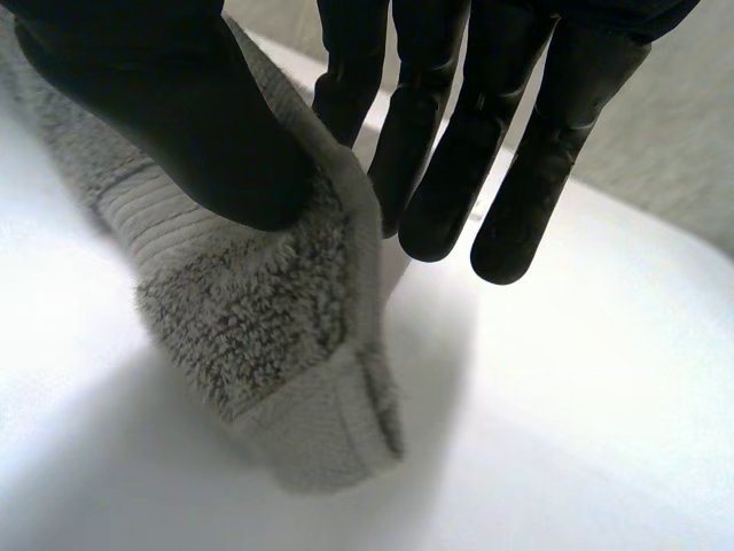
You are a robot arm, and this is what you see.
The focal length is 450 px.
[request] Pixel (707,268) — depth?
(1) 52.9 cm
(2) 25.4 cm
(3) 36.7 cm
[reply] 1
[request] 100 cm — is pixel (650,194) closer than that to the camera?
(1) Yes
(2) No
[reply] 1
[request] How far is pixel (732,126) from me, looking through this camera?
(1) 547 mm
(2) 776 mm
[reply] 1
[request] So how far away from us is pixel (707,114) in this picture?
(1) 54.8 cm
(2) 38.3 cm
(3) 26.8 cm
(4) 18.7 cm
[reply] 1
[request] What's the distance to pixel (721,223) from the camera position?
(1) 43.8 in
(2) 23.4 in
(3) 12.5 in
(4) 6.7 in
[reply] 2
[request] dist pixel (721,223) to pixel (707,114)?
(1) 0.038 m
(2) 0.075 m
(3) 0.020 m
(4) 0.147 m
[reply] 4
